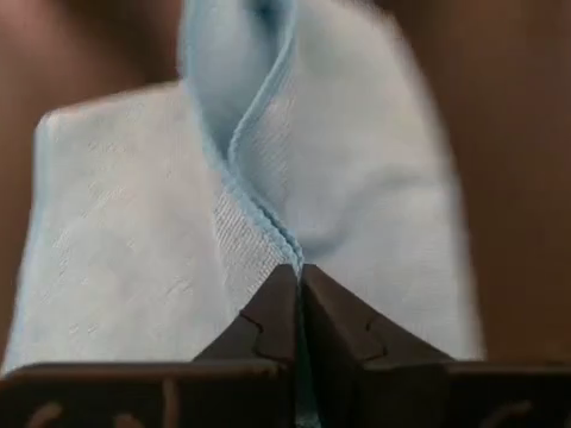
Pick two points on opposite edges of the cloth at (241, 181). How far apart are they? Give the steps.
Actual size ≈ 20.4 cm
Endpoints: (34, 187), (452, 175)
Size in pixels = √((452 - 34)² + (187 - 175)²) = 418 px
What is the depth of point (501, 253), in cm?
14.0
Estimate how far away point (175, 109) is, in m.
0.20
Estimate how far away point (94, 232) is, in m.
0.18
